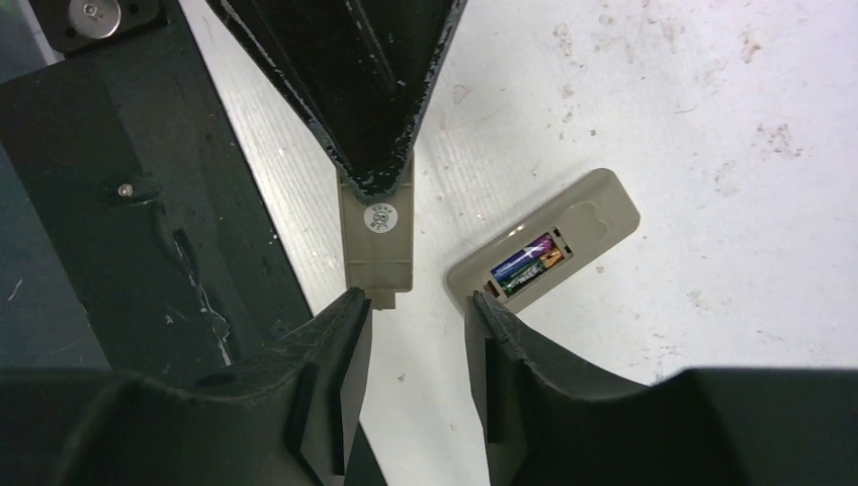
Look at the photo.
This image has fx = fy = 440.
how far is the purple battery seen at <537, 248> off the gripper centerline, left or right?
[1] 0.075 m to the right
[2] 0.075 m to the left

[1]

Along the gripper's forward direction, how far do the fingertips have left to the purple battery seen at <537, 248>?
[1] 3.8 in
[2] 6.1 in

[1]

